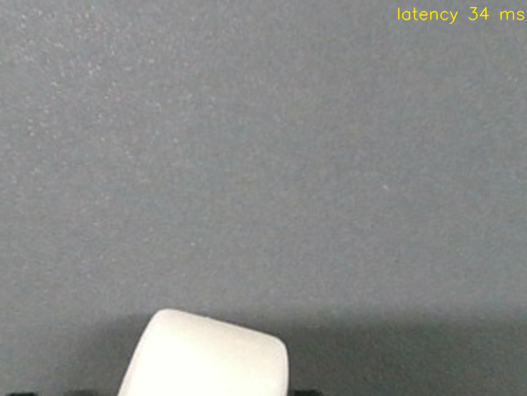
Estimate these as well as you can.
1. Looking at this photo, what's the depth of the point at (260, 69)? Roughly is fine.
18 centimeters
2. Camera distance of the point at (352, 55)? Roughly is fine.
18 centimeters
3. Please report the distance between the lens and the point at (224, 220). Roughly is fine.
18 centimeters
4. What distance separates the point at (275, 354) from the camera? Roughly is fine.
15 centimeters
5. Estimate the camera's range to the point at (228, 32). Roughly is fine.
18 centimeters
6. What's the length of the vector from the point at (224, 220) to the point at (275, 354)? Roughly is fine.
4 centimeters
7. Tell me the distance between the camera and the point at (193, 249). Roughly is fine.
17 centimeters
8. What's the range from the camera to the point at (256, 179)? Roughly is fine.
18 centimeters
